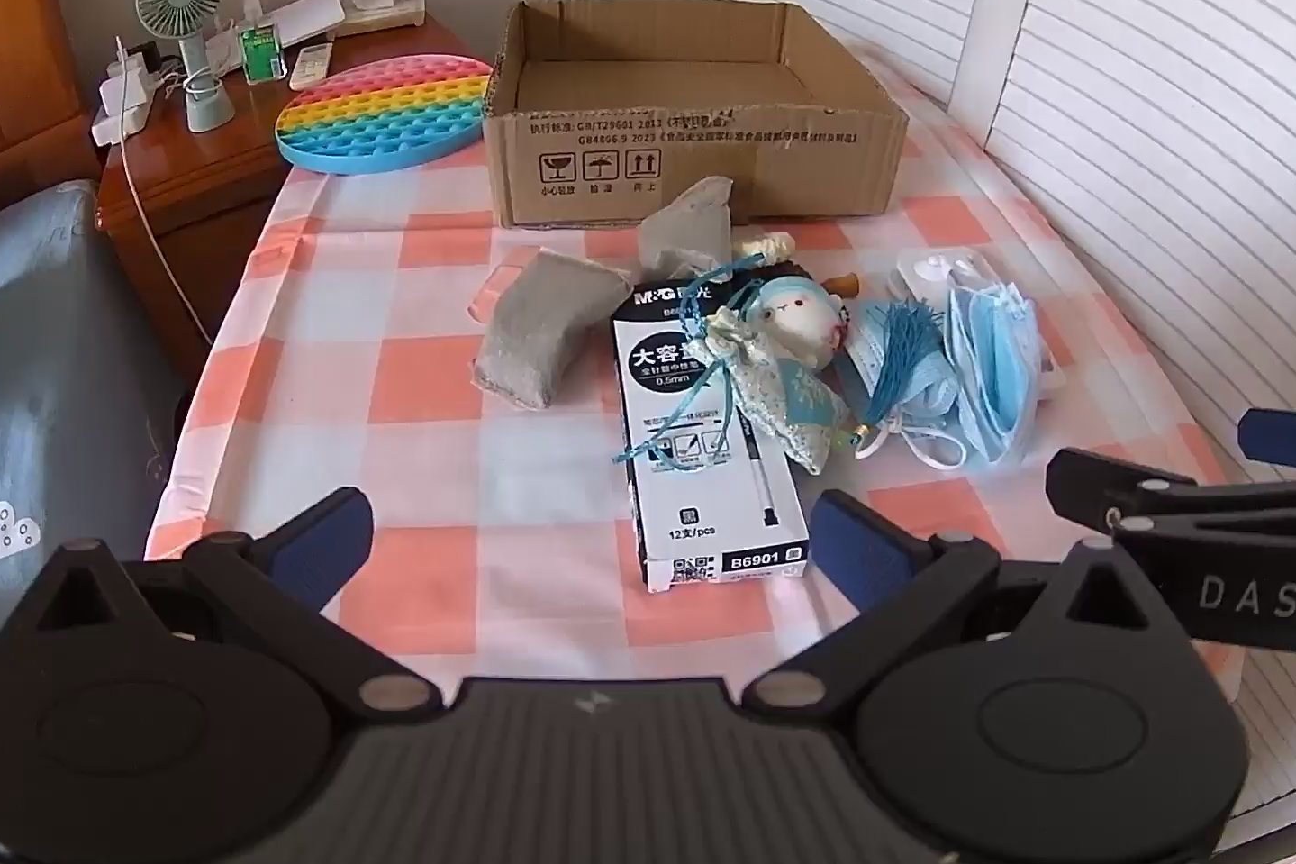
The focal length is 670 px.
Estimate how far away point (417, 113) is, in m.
0.501
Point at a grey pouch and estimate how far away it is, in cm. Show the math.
Location: (542, 318)
Opposite edges: (494, 392), (588, 260)
Size in pixels = √((588 - 494)² + (392 - 260)²) = 162 px
True size ≈ 8.2 cm
Depth = focal length × true size / size in pixels = 670 × 8.2 / 162 = 33.9 cm
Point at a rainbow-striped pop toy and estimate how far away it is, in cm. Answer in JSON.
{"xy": [407, 111], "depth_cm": 50.5}
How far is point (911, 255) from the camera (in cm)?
36.9
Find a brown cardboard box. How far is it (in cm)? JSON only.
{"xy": [592, 135], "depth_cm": 36.2}
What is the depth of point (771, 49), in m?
0.570
